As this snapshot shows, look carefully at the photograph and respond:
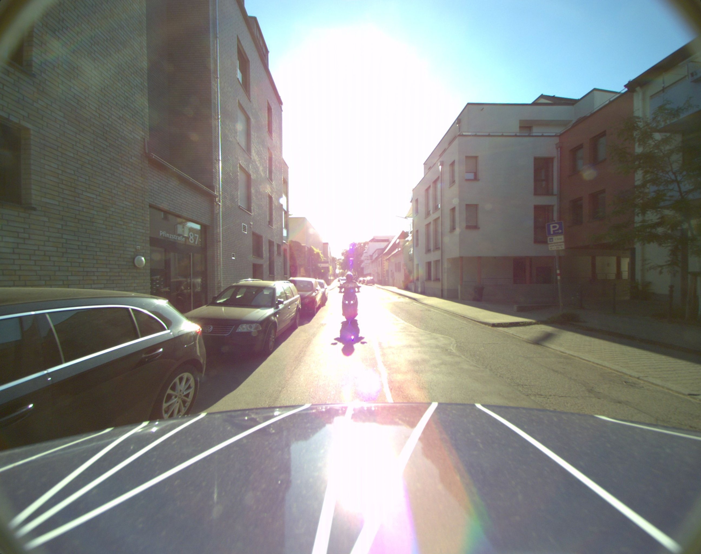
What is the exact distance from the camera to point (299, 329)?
8.18 metres

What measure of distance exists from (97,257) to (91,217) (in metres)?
0.78

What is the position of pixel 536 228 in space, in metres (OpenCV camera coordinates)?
(11.36, -3.18, 15.19)

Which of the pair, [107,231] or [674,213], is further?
[674,213]

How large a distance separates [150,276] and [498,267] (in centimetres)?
1839

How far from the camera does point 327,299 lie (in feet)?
56.9

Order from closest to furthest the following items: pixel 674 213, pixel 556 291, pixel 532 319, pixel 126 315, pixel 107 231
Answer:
pixel 126 315 → pixel 107 231 → pixel 674 213 → pixel 532 319 → pixel 556 291

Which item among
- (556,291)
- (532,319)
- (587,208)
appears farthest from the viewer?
(556,291)

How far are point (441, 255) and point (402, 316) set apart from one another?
894 cm

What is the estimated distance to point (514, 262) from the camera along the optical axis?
18851 mm

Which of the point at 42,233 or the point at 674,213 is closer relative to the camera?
the point at 42,233

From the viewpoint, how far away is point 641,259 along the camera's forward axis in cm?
1080

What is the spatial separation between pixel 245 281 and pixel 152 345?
9.89 meters

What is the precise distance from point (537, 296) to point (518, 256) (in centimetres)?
276

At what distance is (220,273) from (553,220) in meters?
18.8

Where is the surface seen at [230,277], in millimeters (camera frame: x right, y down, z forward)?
(-5082, -90, 10297)

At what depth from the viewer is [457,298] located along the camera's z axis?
1630 cm

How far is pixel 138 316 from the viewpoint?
248 cm

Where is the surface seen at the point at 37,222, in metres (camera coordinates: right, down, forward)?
(-5.08, -0.93, 3.99)

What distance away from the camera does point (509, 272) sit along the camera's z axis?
1671 cm

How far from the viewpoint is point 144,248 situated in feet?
19.7

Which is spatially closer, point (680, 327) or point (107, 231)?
point (107, 231)

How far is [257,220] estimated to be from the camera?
13.3 meters
